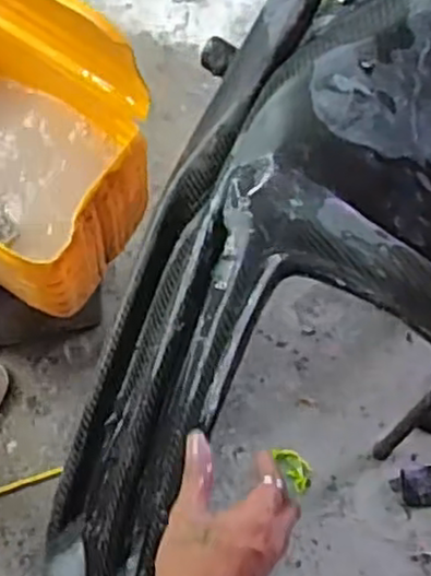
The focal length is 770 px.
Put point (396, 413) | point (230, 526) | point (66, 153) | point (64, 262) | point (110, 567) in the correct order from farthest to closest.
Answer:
point (396, 413)
point (66, 153)
point (64, 262)
point (110, 567)
point (230, 526)

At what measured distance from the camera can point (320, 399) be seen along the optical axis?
1414 millimetres

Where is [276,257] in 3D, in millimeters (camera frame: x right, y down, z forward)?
(44, -21, 587)

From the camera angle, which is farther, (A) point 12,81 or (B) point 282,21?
(A) point 12,81

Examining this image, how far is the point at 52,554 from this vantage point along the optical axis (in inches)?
23.60

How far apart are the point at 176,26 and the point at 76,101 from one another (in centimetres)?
64.8

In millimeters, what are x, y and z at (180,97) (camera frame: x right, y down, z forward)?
(-75, -380, 1626)

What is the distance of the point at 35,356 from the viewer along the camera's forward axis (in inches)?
54.05

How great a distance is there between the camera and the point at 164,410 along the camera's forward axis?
0.59 meters

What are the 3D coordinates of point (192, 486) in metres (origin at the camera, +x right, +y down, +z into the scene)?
(-0.015, 0.134, 0.509)

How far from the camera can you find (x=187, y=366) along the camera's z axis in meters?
0.59

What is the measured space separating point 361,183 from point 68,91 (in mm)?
579

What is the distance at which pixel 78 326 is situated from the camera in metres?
1.39

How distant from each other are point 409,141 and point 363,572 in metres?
0.94

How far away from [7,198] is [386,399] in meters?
0.79

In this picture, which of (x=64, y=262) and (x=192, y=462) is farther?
(x=64, y=262)

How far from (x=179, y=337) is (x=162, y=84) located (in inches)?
44.55

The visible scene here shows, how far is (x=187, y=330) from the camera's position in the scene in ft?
1.95

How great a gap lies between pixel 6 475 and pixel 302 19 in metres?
0.94

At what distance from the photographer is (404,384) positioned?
1442mm

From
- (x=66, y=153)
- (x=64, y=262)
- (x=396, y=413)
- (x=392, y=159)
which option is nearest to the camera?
(x=392, y=159)

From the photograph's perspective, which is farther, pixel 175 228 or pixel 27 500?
pixel 27 500

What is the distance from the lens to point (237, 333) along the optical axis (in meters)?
0.58
